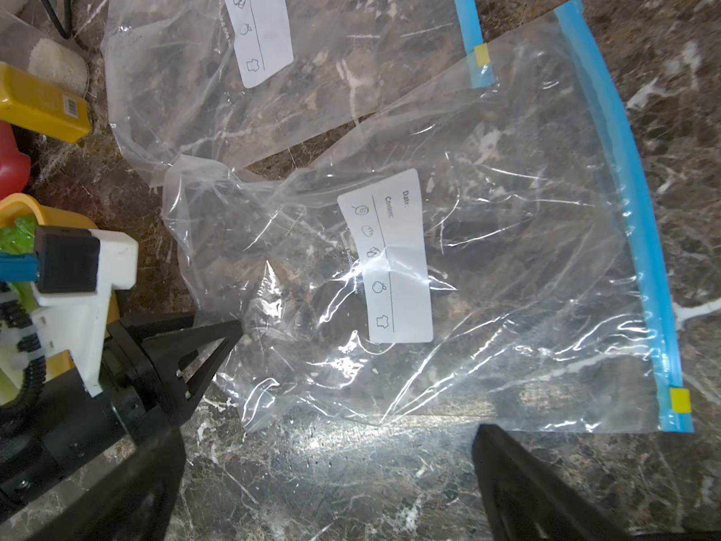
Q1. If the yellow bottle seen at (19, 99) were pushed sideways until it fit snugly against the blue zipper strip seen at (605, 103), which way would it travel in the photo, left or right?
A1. right

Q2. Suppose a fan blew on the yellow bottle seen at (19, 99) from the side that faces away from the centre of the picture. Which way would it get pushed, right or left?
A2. right

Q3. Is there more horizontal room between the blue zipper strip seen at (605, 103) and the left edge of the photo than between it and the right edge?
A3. yes

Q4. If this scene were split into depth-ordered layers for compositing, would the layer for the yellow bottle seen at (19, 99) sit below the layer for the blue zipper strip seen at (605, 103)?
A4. yes

